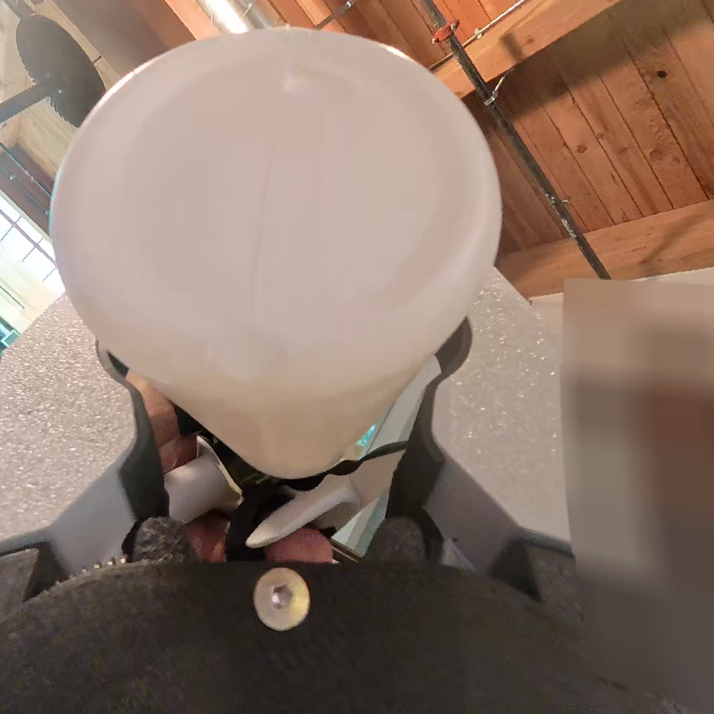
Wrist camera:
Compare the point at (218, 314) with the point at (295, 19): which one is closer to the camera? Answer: the point at (218, 314)
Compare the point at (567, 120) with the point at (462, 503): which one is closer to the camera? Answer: the point at (462, 503)
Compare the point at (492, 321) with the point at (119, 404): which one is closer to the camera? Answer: the point at (119, 404)
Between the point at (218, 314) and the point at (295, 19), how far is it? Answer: approx. 2.951 m
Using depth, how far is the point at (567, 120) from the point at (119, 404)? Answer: approx. 2.742 m
